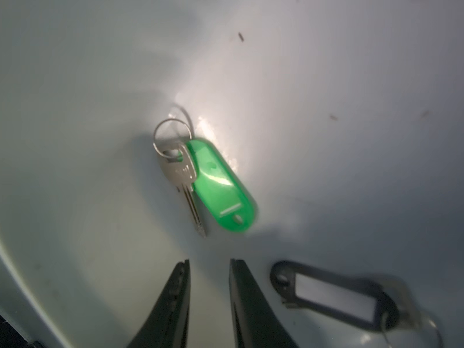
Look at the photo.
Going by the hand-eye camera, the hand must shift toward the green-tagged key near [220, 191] up.
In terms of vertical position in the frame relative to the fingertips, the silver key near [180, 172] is further up.
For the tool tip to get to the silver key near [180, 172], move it 0.7 in to the left, 1.7 in up and 1.1 in forward.
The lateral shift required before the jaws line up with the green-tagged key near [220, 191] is 0.1 in to the right.
